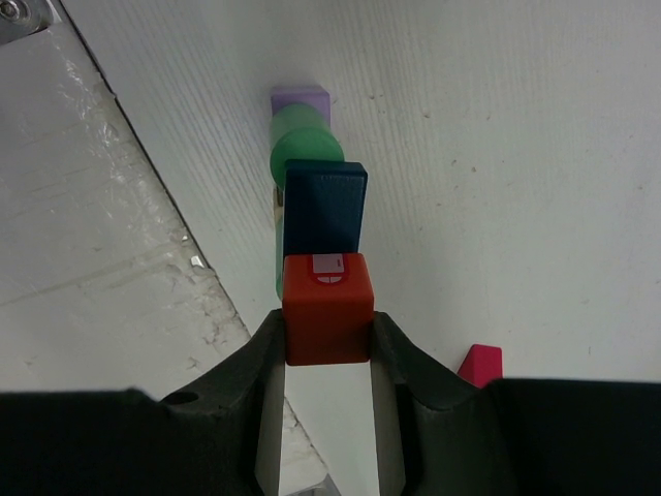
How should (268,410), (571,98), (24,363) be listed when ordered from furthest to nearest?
(24,363), (571,98), (268,410)

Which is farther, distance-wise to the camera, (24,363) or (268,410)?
(24,363)

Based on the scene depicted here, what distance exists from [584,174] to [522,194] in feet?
0.149

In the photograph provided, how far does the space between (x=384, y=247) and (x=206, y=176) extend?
0.413 ft

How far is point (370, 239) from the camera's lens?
0.278 meters

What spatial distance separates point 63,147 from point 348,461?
35.4cm

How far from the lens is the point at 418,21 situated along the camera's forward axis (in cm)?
21.7

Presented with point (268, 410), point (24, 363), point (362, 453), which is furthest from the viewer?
point (362, 453)

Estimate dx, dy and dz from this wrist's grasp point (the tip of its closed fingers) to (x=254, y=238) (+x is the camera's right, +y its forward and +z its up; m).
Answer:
(-0.053, 0.115, 0.029)

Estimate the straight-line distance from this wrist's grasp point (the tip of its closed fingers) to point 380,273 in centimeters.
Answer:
14.8

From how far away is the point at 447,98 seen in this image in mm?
240

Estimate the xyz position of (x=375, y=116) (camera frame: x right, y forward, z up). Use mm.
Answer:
(22, 238, 81)

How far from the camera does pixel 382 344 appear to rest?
0.104 metres

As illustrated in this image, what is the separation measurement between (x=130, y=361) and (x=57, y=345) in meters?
0.048

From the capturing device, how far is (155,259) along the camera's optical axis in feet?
0.838

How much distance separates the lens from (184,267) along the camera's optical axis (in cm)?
26.2

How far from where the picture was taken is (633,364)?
38.8cm

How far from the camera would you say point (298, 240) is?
157mm

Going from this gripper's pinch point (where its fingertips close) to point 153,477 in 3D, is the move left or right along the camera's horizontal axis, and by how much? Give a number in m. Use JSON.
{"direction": "left", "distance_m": 0.016}

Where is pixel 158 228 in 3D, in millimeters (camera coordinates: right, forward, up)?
(-110, 246, 16)

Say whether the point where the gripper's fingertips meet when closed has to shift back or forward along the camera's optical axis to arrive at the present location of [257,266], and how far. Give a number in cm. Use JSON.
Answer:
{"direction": "forward", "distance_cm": 12.5}

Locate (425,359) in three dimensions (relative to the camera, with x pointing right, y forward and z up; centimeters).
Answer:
(2.0, 9.3, -2.4)

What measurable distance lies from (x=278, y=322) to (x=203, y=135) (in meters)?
0.147

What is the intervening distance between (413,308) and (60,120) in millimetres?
254

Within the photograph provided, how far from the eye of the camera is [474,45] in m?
0.227

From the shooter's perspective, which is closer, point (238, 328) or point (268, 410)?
point (268, 410)
